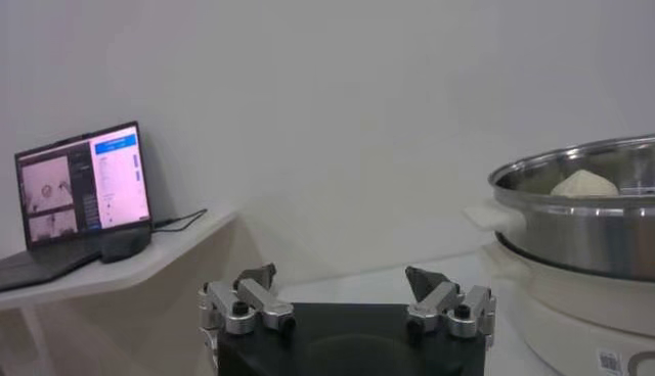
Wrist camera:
* **distance camera to pixel (164, 198) (inches):** 32.1
* **pixel (164, 321) ↔ pixel (480, 120) distance (inches):** 35.7
* **real distance pixel (66, 217) to pixel (164, 198) (inches):** 9.3
* **pixel (310, 82) depth estimate (inches):** 27.8
* **distance from camera to pixel (164, 321) (inches):** 34.7
* **range to pixel (363, 134) (inches):** 27.9
* **pixel (343, 279) depth (inches):** 29.6
* **camera depth of pixel (66, 217) (inches):** 31.6
